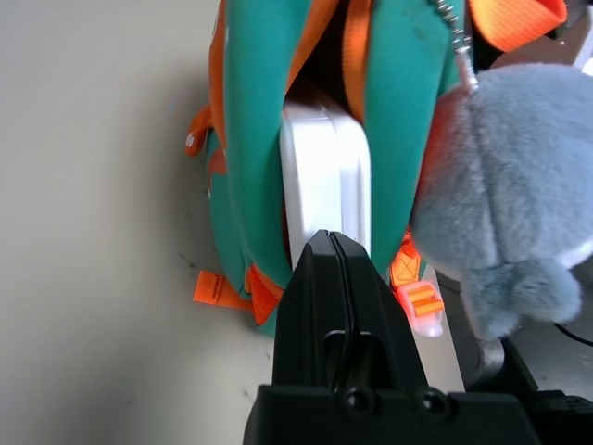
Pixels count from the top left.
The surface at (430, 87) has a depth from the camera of 0.125 m.
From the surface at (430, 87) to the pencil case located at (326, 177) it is 0.047 m.
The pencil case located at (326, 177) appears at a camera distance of 0.130 m.
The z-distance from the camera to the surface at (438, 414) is 0.060 m.
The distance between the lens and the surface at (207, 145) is 0.290 m.
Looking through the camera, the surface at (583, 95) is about 0.116 m away.
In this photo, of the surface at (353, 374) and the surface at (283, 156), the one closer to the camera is the surface at (353, 374).
